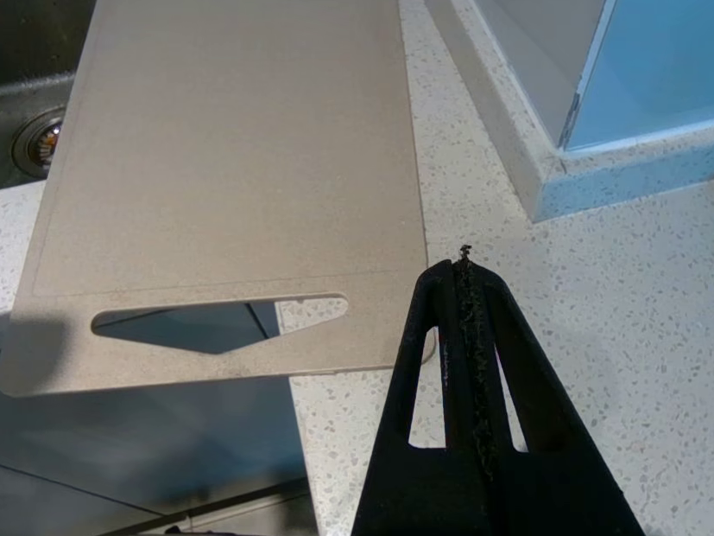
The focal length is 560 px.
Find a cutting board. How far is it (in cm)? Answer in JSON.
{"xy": [233, 190], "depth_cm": 38.5}
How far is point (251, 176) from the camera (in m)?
0.39
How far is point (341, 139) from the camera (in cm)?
40.0
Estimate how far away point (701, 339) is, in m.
0.33
